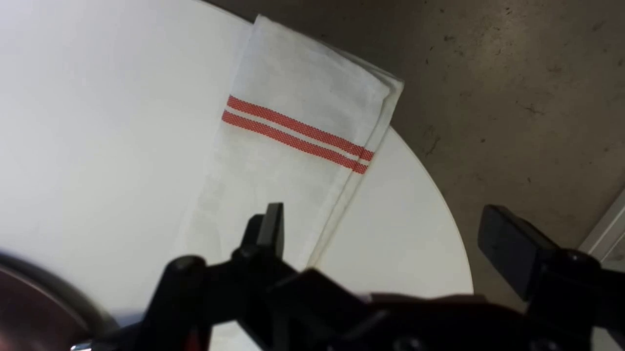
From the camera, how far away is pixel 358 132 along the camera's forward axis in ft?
1.069

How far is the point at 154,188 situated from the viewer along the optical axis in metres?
0.339

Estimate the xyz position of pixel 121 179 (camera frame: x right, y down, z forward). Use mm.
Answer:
(-177, 3, 333)

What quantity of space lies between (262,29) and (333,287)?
0.247m

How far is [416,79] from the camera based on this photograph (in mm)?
1061

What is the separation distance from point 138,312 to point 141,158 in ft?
0.625

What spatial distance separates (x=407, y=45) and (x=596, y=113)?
666mm

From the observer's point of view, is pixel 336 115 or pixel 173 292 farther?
pixel 336 115

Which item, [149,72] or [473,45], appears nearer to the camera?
[149,72]

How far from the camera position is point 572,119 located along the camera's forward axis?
44.99 inches

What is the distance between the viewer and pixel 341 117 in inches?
12.55

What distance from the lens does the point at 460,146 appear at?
1.160 m

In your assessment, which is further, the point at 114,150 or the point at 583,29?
the point at 583,29

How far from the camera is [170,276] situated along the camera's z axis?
4.01 inches

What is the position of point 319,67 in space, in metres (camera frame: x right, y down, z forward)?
(0.006, -0.091, 0.300)

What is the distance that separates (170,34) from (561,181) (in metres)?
1.360

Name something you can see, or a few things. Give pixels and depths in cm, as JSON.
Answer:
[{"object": "towel", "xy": [298, 92], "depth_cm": 30.8}, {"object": "table", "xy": [113, 117], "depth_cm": 30.8}]

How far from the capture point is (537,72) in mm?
1078
